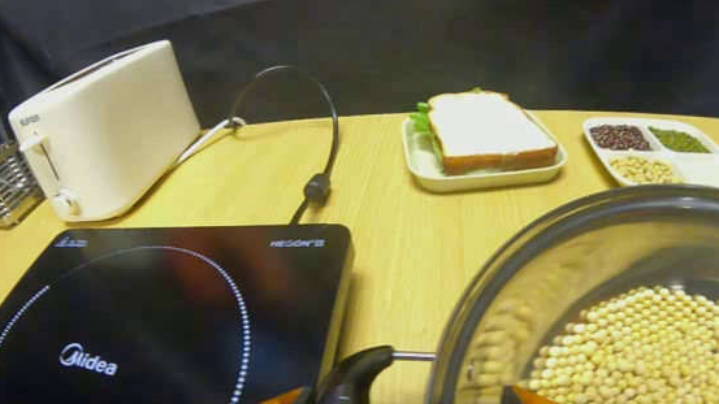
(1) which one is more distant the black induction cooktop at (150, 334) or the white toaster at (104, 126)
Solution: the white toaster
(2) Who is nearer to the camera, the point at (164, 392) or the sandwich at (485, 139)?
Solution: the point at (164, 392)
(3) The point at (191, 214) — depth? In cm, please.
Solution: approximately 36.2 centimetres
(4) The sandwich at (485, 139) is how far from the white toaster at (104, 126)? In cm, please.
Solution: approximately 35.4 centimetres
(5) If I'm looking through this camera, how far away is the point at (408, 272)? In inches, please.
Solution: approximately 10.1 inches
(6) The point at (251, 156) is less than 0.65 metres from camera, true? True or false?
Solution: true
